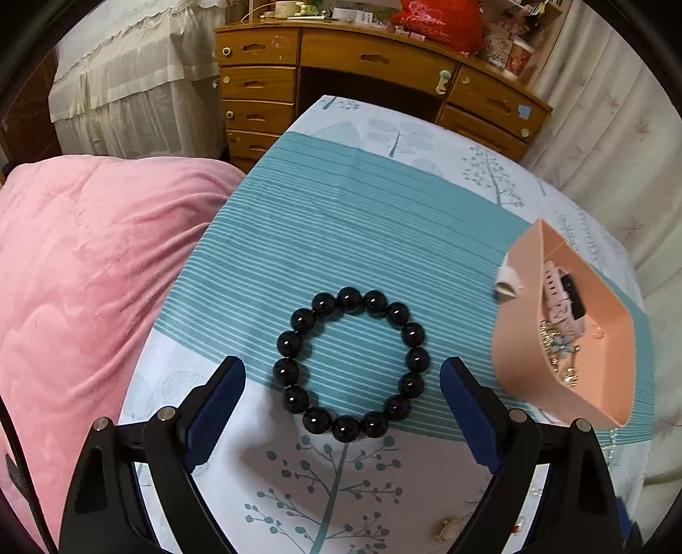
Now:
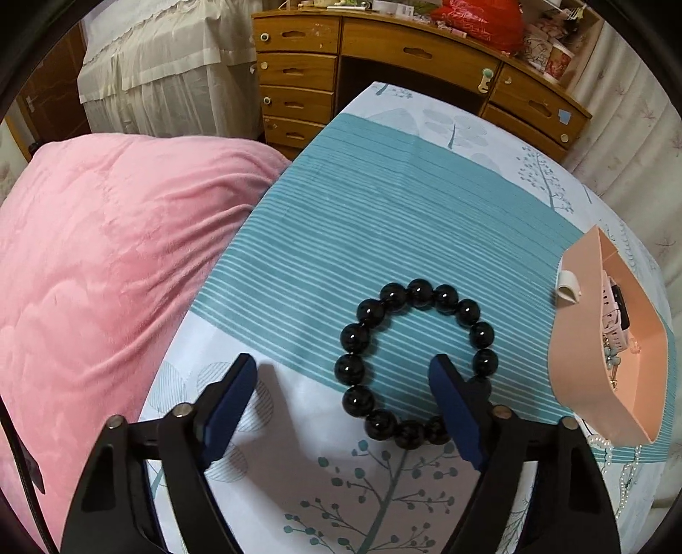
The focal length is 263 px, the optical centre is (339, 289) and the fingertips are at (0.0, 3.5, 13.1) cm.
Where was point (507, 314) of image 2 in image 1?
[444, 313]
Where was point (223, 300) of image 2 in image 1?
[181, 317]
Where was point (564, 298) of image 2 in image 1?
[504, 293]
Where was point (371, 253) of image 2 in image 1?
[307, 266]
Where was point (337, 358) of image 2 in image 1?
[275, 362]
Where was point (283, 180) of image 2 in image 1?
[229, 204]
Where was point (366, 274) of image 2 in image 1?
[302, 286]
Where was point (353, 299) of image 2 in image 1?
[290, 310]
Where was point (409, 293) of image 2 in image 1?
[338, 301]
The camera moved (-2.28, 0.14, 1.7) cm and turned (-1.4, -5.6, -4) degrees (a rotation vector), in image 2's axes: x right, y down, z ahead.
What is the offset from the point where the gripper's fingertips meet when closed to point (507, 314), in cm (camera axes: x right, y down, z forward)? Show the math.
In image 1: (444, 313)
Lens distortion: too large to triangulate
Depth by eye: about 14.3 cm
Right of the camera: about 10.7 cm
Down from the camera: about 1.6 cm
From the fingertips = (right, down, depth) - fingertips = (10.7, 1.6, 14.3) - (0.0, 3.5, 13.1) = (10.7, -1.9, 1.2) cm
Would closing now pinch that exact spot? no
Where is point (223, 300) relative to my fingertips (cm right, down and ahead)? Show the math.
In image 1: (181, 317)
Lens distortion: too large to triangulate
Depth by eye: about 13.7 cm
Right of the camera: about -6.4 cm
Down from the camera: about 0.6 cm
From the fingertips = (right, down, depth) - fingertips = (-6.4, 0.6, 13.7) - (0.0, 3.5, 13.1) = (-6.4, -2.9, 0.6) cm
Would closing now pinch that exact spot? no
